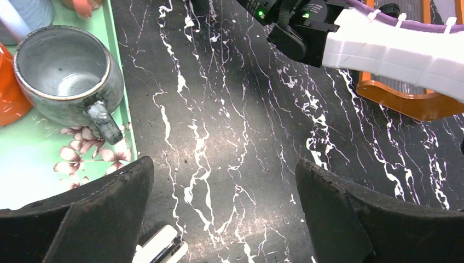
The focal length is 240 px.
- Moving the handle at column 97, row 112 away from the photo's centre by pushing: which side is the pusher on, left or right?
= right
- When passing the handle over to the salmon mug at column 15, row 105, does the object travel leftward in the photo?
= yes
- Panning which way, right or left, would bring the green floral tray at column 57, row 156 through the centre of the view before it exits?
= left
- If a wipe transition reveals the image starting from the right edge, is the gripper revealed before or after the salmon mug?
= before
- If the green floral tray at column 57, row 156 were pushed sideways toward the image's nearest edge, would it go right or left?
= left
